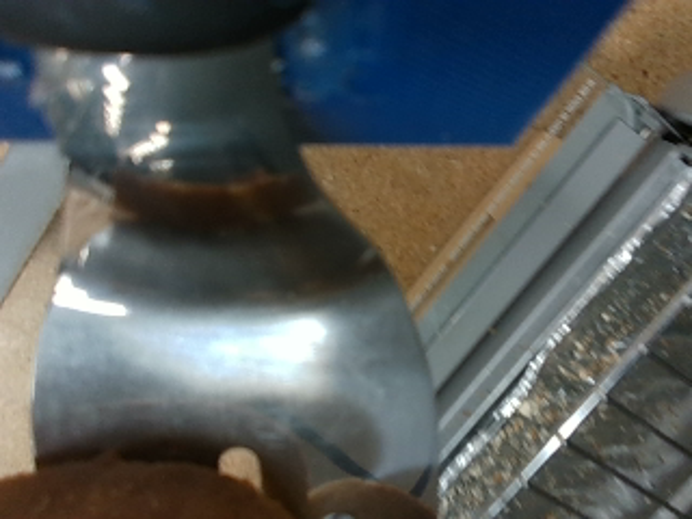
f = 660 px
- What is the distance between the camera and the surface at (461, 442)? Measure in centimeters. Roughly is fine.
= 25
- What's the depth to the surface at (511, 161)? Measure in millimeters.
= 305
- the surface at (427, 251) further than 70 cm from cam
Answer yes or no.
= No
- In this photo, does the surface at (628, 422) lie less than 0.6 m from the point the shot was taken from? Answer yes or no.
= Yes
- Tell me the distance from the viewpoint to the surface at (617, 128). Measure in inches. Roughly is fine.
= 9
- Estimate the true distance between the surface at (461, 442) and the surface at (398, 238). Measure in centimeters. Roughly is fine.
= 10
